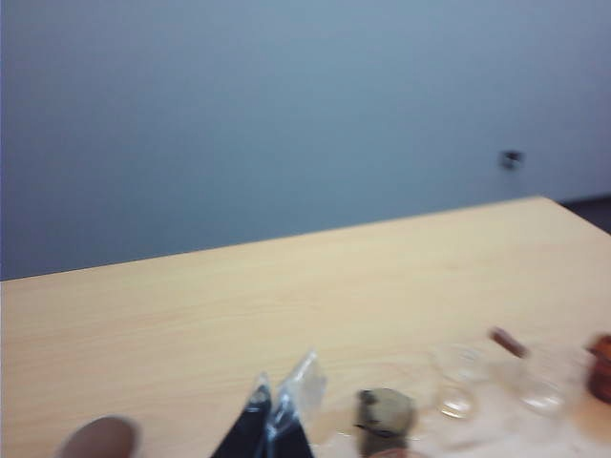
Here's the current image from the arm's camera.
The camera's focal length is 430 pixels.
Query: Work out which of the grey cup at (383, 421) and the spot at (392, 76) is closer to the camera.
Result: The grey cup at (383, 421)
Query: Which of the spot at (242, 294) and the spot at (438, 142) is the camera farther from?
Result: The spot at (438, 142)
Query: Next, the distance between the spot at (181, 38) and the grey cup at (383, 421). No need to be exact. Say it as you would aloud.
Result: Five feet
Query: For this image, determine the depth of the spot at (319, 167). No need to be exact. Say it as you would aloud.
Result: Six feet
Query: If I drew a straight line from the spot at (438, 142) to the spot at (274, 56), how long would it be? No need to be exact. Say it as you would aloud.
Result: Three feet
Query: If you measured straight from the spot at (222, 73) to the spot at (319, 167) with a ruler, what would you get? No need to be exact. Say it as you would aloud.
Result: Two feet
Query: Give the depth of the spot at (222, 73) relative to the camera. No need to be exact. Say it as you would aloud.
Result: Five feet
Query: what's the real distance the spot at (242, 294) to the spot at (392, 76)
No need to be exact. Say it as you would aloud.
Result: Five feet
